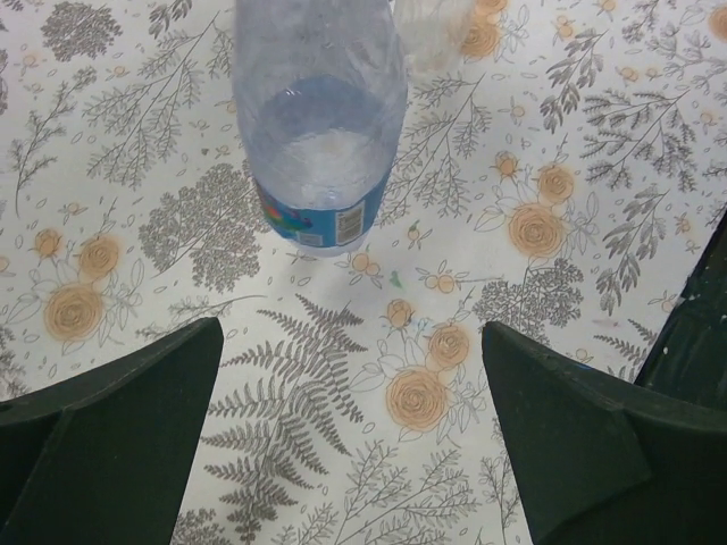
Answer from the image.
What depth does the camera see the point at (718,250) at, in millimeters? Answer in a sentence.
The camera is separated from the point at (718,250) by 322 millimeters.
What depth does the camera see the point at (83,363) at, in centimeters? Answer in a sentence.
The distance between the lens and the point at (83,363) is 29.1 centimeters.
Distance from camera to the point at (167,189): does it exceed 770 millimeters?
no
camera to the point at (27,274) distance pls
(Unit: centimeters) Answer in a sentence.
The point at (27,274) lies at roughly 30.5 centimeters from the camera.
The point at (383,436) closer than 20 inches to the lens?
yes
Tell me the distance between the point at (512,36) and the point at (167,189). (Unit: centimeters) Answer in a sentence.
A straight line from the point at (512,36) to the point at (167,189) would be 29.8 centimeters long.
